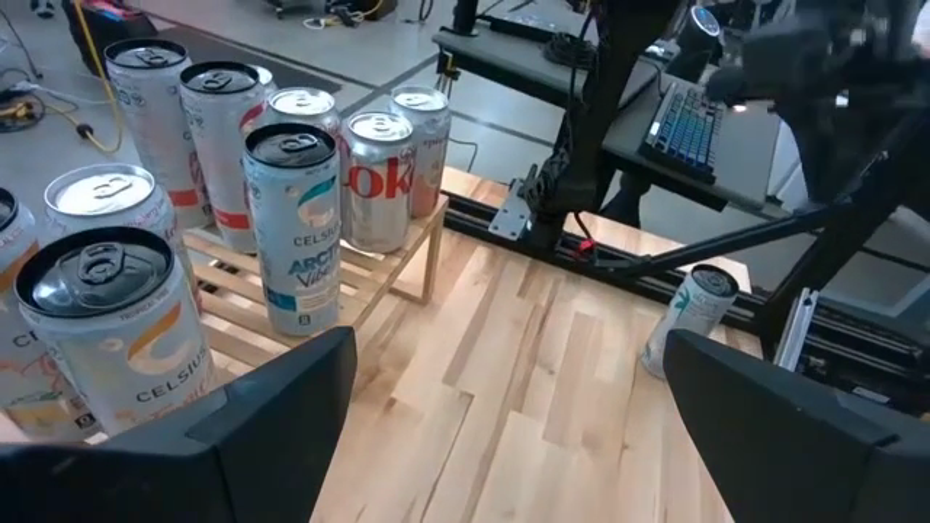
**From the camera's view, would pushing the silver-and-red can near (221,84) on its left side make it slide toward the silver Diet Coke can near (379,131)?**
Yes

**Should a stitched panorama frame go on the left or right edge to reveal more space on the side of the gripper opposite the pale can near (292,159)?**
Right

**To put the silver-and-red can near (221,84) dead centre, is aiming the camera a bit more to the left the correct fix?**
Yes

**In an image editor, if I drag the gripper horizontally until it overlaps the pale can near (292,159), which direction, right or left, do I drag?**
Left

